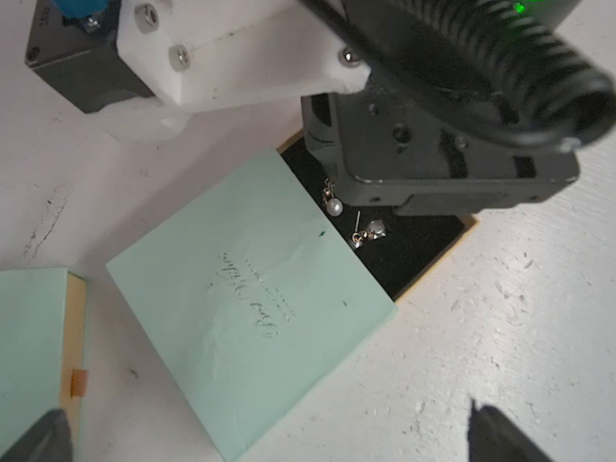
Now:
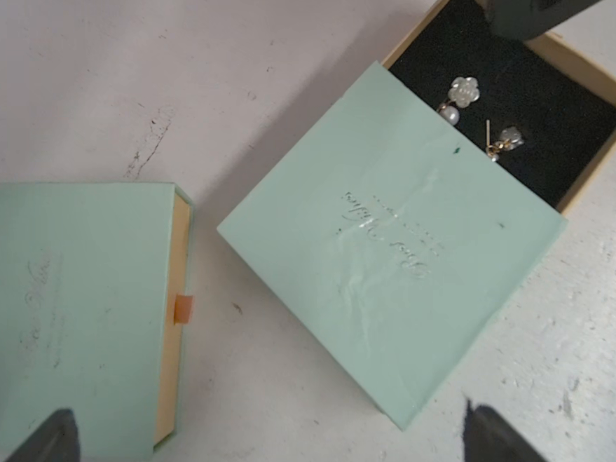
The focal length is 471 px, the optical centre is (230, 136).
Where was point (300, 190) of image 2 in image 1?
[181, 261]
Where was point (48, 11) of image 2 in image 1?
out of view
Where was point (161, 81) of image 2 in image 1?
[57, 159]
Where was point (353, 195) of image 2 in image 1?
[227, 261]
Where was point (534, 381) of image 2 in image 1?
[388, 406]
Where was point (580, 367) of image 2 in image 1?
[424, 388]
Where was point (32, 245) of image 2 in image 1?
out of view
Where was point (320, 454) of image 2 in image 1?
out of view
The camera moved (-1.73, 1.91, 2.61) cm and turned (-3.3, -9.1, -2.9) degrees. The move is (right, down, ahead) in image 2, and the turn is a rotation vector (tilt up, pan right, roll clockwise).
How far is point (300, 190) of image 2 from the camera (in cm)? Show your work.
In image 1: (181, 261)
Lens distortion: small, but non-square pixels can throw off triangulation
Depth ≈ 17.9 cm
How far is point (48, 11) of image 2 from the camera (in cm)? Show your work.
In image 1: out of view, so can't triangulate
Depth ≈ 25.4 cm
